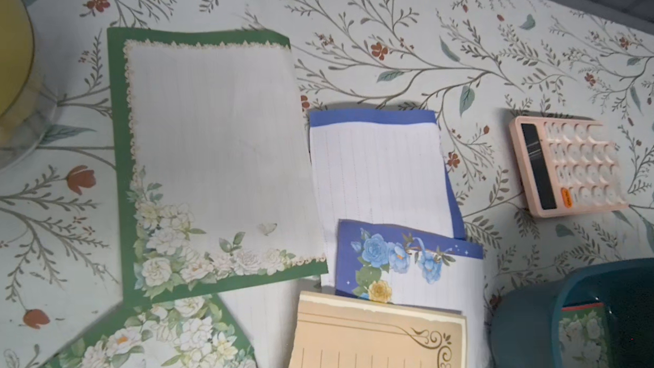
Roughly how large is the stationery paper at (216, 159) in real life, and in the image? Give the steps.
Real span ≈ 16.8 cm
Opposite edges: (209, 32), (225, 290)
Span in the image = √((225 − 209)² + (290 − 32)²) = 258 px
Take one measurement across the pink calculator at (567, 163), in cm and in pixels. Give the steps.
Real span ≈ 8.6 cm
Opposite edges: (559, 118), (577, 213)
Span in the image = √((577 − 559)² + (213 − 118)²) = 97 px
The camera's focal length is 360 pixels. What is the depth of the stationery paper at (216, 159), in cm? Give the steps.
Depth = focal length × real span ÷ span in the image = 360 × 16.8 ÷ 258 = 23.4 cm
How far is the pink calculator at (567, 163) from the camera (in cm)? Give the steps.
Depth = focal length × real span ÷ span in the image = 360 × 8.6 ÷ 97 = 31.9 cm
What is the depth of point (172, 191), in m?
0.22
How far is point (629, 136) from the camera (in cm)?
38.7
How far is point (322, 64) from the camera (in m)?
0.28
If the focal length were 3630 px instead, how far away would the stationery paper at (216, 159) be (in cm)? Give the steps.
Depth = focal length × real span ÷ span in the image = 3630 × 16.8 ÷ 258 = 236.4 cm
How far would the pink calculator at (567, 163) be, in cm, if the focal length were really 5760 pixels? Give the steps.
Depth = focal length × real span ÷ span in the image = 5760 × 8.6 ÷ 97 = 510.7 cm
